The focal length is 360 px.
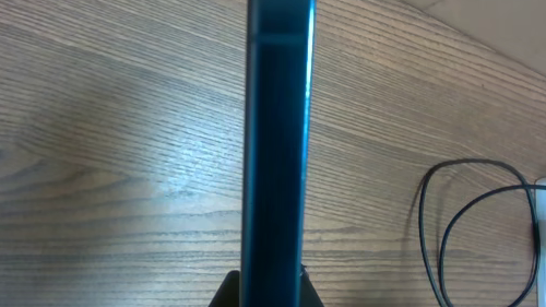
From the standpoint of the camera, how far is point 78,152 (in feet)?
0.888

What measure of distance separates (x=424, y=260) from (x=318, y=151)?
18.3cm

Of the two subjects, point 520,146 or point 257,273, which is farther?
point 520,146

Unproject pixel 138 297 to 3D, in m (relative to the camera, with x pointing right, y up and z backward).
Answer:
(-0.113, -0.121, -0.287)

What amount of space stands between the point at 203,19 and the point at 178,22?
0.90 inches

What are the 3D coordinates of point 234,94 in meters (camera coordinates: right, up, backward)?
(-0.036, 0.054, -0.325)

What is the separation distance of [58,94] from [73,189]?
7.5cm

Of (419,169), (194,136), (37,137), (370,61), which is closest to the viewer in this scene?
(37,137)

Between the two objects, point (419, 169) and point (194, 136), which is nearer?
point (194, 136)

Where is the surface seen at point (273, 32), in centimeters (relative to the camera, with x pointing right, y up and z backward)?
(0.0, 1.7, -5.1)

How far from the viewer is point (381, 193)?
392 mm

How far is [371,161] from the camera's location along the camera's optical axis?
0.388 meters

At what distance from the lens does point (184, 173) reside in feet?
1.001

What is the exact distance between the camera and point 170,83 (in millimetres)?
302

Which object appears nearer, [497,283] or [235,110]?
[235,110]

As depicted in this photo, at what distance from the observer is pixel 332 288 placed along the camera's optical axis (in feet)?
1.198

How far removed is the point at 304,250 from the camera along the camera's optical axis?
1.153 feet

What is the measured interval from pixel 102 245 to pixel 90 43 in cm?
16.2

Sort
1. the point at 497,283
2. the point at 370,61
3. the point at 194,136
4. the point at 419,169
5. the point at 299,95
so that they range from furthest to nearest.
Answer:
the point at 497,283, the point at 419,169, the point at 370,61, the point at 194,136, the point at 299,95

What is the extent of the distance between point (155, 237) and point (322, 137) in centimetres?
18.6

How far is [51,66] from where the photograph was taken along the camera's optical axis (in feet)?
0.867

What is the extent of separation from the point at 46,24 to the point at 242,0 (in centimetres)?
16.6

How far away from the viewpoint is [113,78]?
0.282 meters
